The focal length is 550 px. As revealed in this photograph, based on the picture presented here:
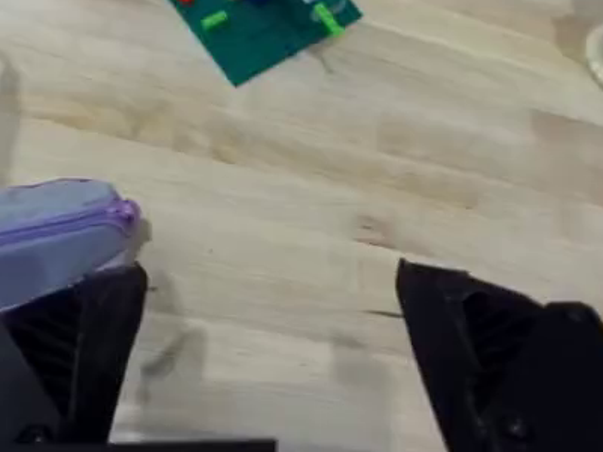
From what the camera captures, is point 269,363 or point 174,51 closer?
point 269,363

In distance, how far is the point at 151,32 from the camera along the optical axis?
0.493 m

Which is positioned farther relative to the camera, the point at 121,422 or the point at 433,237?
the point at 433,237

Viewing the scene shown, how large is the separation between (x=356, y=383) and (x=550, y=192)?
27.9 cm

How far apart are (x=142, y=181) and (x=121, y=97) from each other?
0.079 m

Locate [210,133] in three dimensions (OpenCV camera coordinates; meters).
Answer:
(-0.080, -0.081, 0.479)

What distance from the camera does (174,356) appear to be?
1.370 ft

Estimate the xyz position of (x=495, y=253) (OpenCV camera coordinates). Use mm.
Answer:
(178, 26, 520)

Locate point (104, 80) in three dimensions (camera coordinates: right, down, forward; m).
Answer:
(-0.170, -0.126, 0.468)

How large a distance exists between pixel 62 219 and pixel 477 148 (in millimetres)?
390

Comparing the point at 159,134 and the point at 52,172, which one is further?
the point at 159,134

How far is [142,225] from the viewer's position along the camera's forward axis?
17.33 inches

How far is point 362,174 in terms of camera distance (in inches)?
19.96

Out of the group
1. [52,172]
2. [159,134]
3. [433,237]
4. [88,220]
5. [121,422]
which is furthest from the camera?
[433,237]

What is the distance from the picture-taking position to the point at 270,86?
0.508 m

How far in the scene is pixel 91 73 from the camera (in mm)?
466

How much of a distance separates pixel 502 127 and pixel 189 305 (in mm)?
357

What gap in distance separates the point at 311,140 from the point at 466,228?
0.164m

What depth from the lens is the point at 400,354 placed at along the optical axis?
0.466 m

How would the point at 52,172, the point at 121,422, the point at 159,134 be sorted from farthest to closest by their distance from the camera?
1. the point at 159,134
2. the point at 52,172
3. the point at 121,422

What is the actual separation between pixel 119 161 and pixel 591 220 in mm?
451

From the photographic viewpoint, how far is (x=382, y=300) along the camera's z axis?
0.476 meters

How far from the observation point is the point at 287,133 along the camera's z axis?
0.499 m
